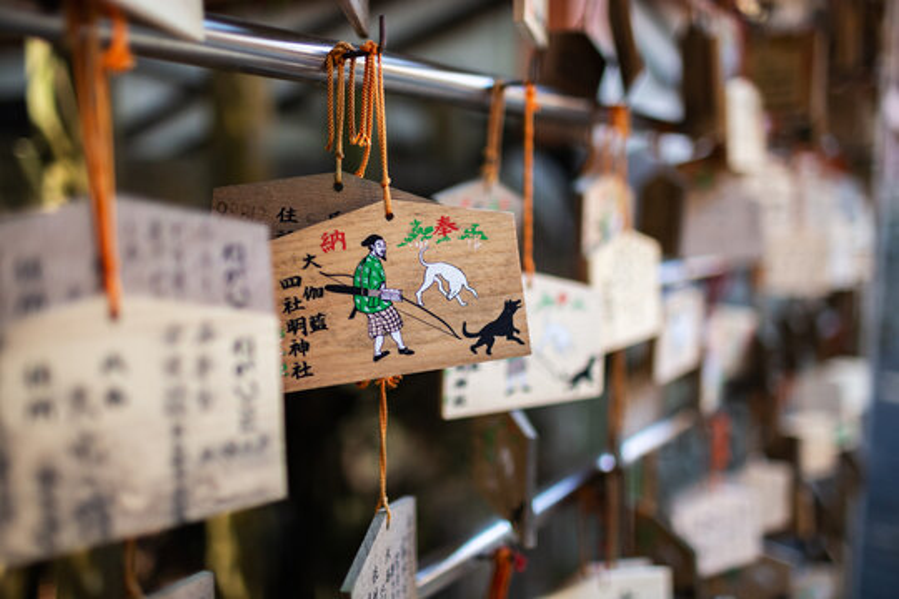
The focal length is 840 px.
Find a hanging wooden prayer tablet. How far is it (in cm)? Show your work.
Pixel: (398, 295)
Edges: (278, 308), (518, 275)
Size in the image = √((518 - 278)² + (308 - 275)²) = 242 px
True size ≈ 13.0 cm
Distance from the camera = focal length · true size / size in the image = 840 · 13.0 / 242 = 45.1 cm
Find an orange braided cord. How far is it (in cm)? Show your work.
Pixel: (383, 140)
Edges: (378, 52), (388, 218)
Size in the image = √((388 - 378)² + (218 - 52)²) = 166 px
True size ≈ 9.1 cm
Distance from the camera = focal length · true size / size in the image = 840 · 9.1 / 166 = 46.0 cm
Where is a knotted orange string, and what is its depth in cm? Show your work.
Pixel: (528, 182)
Edges: (528, 282), (530, 82)
Size in the image = √((530 - 528)² + (282 - 82)²) = 200 px
True size ≈ 13.4 cm
Distance from the camera = focal length · true size / size in the image = 840 · 13.4 / 200 = 56.3 cm
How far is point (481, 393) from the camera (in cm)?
55.3
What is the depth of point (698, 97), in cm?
75.4
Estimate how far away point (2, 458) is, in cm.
33.0
